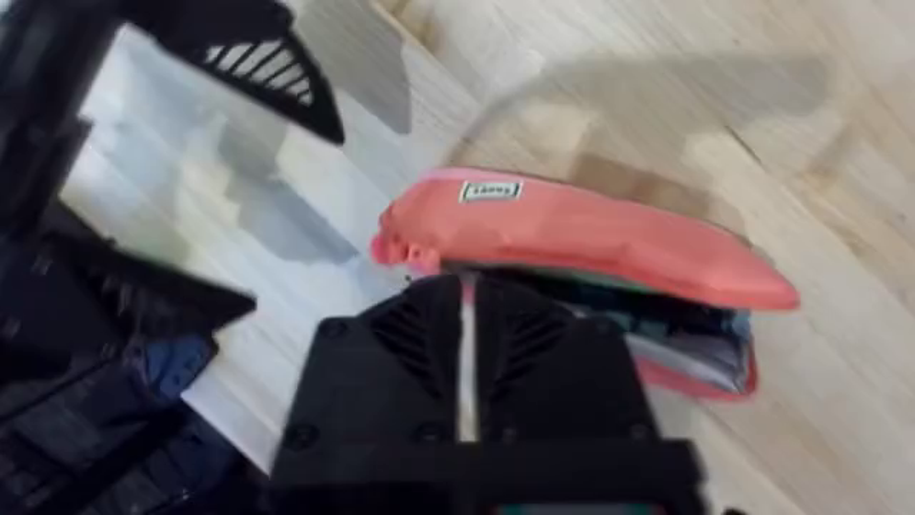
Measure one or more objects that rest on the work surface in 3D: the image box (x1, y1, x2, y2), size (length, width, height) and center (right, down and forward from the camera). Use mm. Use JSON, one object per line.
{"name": "coral pink pencil case", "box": [373, 167, 799, 399], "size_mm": [216, 86, 97], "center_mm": [71, -4, 298]}

